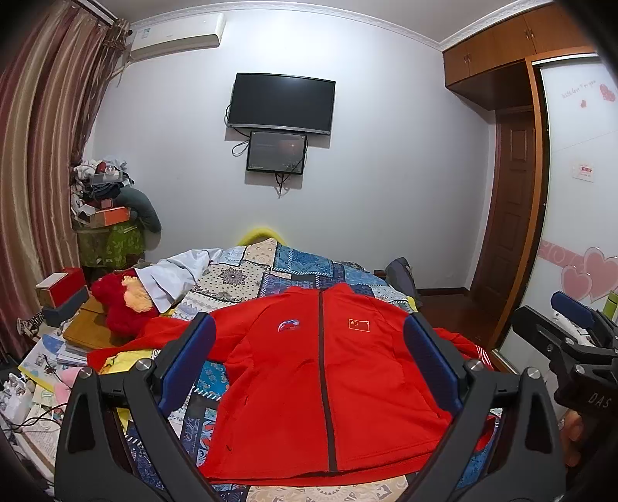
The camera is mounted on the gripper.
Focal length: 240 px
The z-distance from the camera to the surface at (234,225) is 172 centimeters.
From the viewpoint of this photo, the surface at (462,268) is 213 centimeters away.
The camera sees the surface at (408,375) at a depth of 41 centimeters.
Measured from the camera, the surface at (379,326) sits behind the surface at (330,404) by 27 centimeters.
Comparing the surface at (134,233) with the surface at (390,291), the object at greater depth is the surface at (134,233).
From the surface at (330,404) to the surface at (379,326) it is 32 centimeters.
